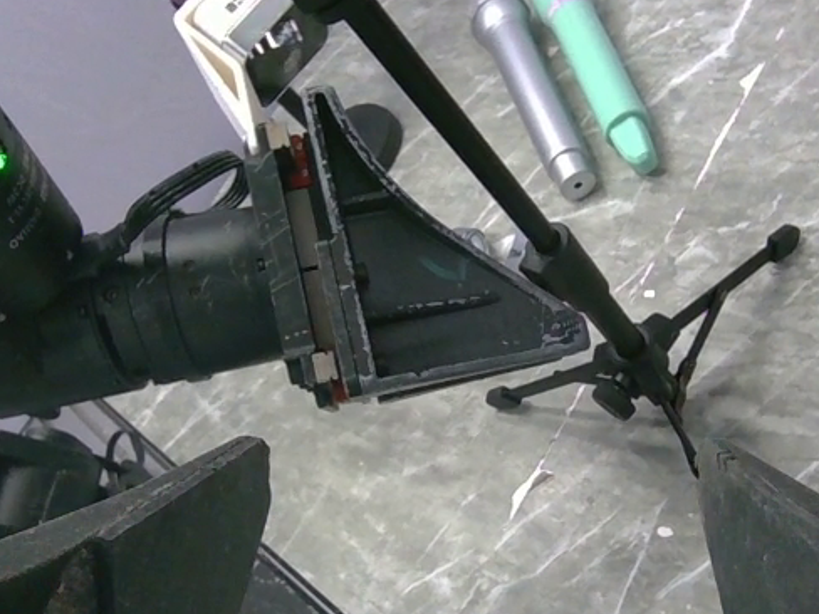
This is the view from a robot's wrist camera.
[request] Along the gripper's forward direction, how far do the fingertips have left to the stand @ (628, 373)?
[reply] Approx. 13.5 cm.
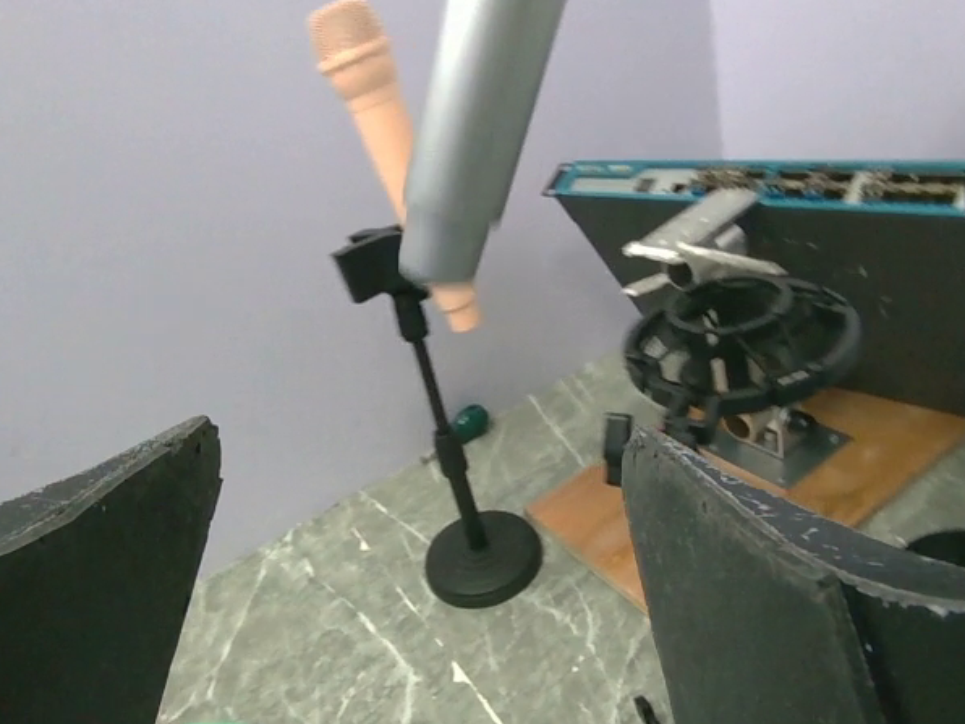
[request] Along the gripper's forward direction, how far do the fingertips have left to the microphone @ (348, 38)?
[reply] Approx. 33.7 cm.
